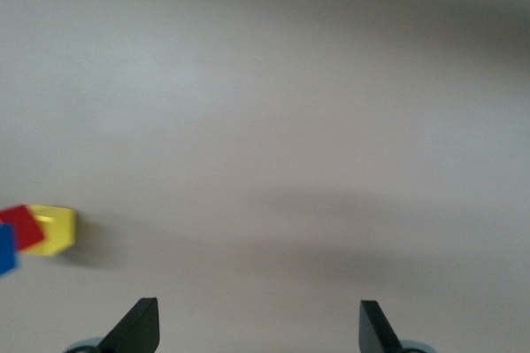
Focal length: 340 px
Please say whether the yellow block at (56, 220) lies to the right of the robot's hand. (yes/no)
no
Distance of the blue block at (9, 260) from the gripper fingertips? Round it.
around 34 cm
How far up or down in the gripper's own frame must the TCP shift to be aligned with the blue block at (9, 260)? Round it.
down: 4 cm
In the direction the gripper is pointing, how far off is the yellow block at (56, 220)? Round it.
around 26 cm
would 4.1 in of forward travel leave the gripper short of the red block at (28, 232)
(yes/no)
yes
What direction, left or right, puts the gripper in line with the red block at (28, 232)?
left
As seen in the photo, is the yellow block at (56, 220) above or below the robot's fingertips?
above
